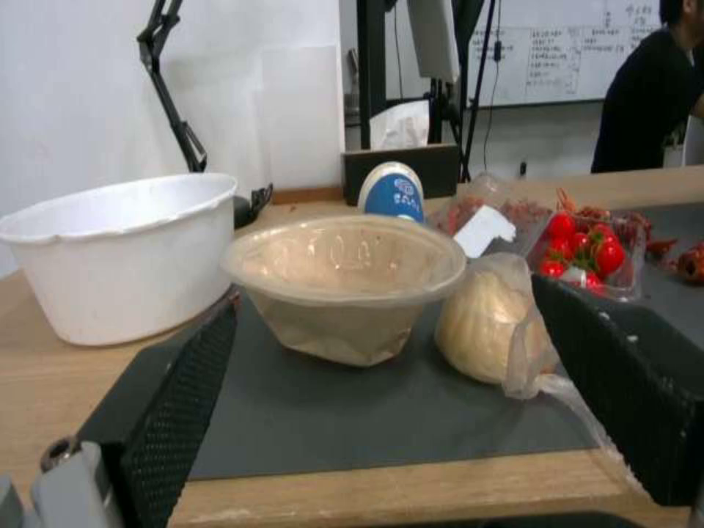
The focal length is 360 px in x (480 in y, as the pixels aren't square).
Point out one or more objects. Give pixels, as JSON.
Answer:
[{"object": "beige shallow bowl", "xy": [345, 282]}, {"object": "clear-wrapped beige ball", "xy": [488, 322]}]

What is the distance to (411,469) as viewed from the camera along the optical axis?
7.90 inches

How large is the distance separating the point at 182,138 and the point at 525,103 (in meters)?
2.513

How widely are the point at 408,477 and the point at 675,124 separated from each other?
2012 millimetres

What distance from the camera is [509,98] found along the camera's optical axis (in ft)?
8.147

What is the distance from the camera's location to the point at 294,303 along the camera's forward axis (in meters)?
0.244

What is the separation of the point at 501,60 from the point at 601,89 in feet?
2.536

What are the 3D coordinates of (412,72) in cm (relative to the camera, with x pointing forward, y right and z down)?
(251.3, 44.4, -102.3)

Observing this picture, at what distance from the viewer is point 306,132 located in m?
0.719

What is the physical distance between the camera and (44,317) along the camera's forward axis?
400 mm

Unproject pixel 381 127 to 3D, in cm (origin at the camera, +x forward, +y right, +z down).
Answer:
(72.7, 6.5, -21.2)

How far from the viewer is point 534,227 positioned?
17.07 inches

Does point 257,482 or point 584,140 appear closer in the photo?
point 257,482

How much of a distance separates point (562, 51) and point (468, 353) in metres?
2.809

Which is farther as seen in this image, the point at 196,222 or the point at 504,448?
the point at 196,222

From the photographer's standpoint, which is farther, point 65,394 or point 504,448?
point 65,394

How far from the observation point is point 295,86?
0.691 metres

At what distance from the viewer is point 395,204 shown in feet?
1.334
